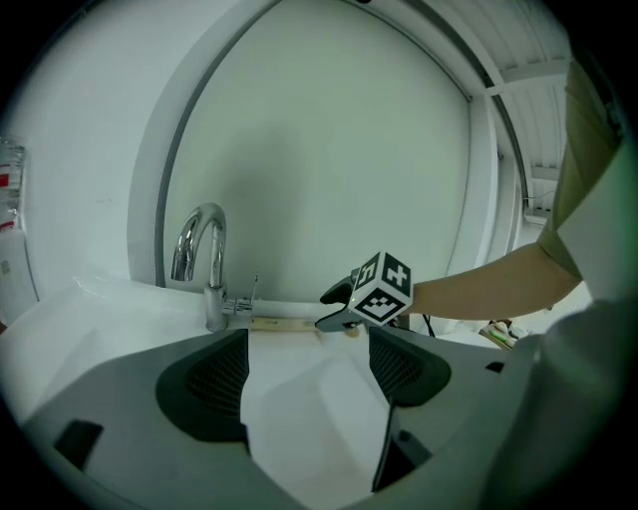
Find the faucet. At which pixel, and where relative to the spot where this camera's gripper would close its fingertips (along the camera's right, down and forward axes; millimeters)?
[216,259], offset (-188, -46, 131)

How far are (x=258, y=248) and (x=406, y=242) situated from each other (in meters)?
0.604

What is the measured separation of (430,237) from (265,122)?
84.6 centimetres

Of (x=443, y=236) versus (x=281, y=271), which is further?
(x=443, y=236)

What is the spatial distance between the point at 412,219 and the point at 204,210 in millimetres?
714

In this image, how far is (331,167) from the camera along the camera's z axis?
1.470 ft

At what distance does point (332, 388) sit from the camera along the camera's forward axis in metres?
0.249

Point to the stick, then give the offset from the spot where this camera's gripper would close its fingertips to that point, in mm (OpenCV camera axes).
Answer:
[283, 324], offset (-92, 118, 240)

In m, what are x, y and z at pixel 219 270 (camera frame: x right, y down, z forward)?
(-0.183, 0.028, 0.253)

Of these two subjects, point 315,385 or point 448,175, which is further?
point 448,175

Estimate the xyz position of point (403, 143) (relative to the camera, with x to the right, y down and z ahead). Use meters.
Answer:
(0.350, -0.457, 0.483)

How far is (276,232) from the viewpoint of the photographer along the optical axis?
1.488 ft

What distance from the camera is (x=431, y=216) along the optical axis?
625mm

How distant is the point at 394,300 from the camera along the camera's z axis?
0.602 feet

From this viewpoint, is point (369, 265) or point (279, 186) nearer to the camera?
point (369, 265)

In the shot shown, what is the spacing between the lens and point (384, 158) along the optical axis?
19.14 inches

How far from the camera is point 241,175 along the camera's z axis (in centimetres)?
37.6

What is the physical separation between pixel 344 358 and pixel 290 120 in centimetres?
68.5

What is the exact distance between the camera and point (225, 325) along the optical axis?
289 mm
